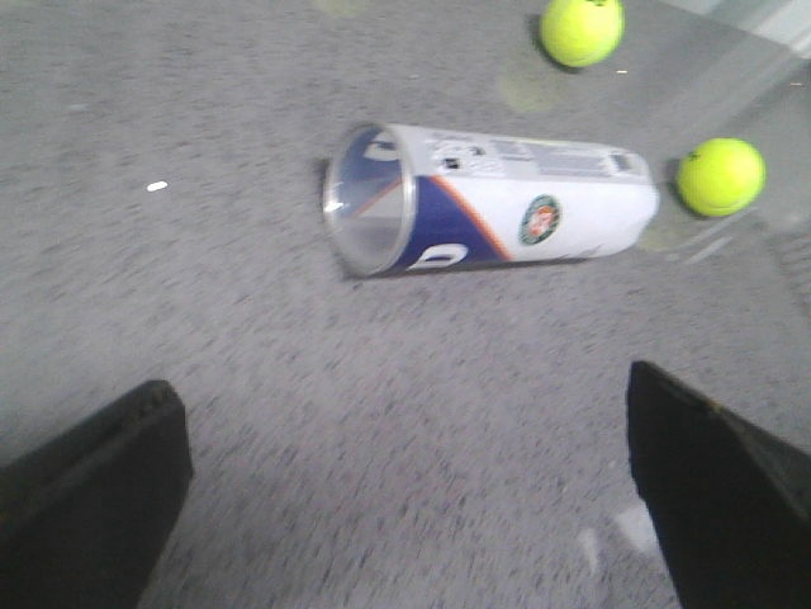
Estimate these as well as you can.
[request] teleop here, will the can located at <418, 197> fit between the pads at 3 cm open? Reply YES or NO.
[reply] NO
